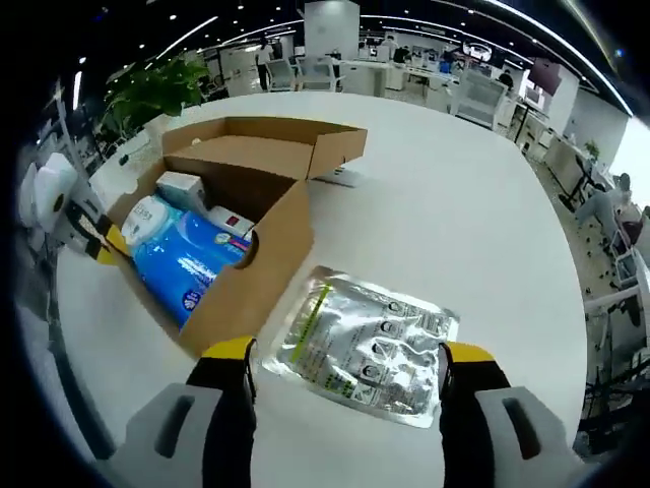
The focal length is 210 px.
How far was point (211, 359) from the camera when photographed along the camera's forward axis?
0.240 feet

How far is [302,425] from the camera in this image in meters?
0.094

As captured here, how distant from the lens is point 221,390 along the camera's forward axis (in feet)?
0.175

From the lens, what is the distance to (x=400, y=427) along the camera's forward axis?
0.092m

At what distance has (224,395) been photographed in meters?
0.052
